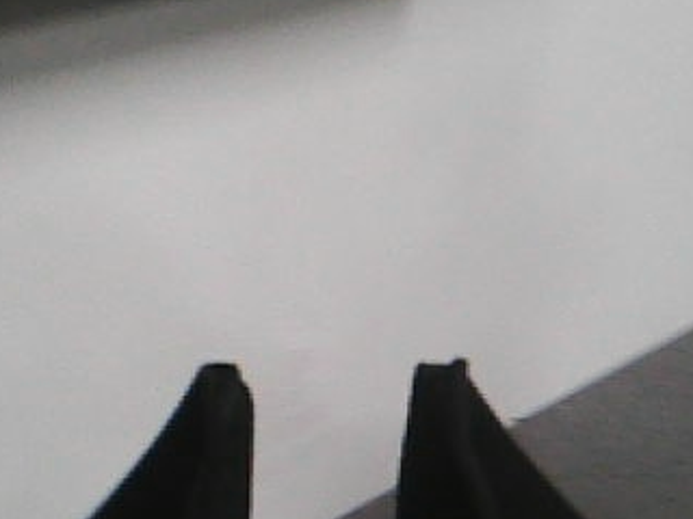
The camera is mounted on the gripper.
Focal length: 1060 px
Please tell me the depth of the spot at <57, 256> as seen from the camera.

0.413 meters.

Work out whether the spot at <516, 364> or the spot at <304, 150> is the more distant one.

The spot at <516, 364>.

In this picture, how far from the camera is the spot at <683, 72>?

0.607 meters.

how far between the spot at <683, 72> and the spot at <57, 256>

0.376 meters.

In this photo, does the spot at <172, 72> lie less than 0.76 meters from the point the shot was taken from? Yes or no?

Yes.

